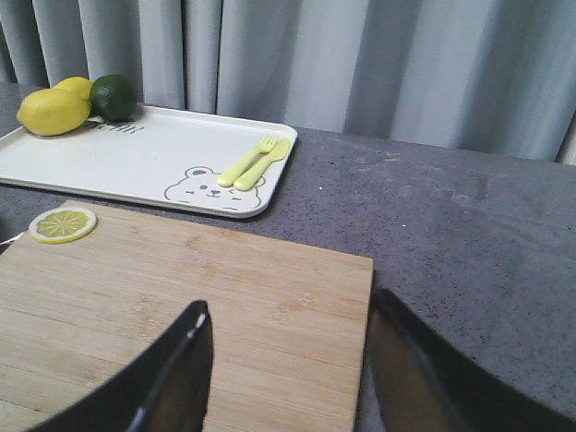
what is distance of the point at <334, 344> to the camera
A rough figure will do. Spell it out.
Fourteen inches
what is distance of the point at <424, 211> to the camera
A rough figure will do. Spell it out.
Twenty-one inches
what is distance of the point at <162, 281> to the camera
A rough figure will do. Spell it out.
Fifteen inches
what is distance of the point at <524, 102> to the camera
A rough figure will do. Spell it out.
Twenty-seven inches
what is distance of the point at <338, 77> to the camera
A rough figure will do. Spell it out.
Twenty-eight inches
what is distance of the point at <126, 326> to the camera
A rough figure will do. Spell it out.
Fourteen inches
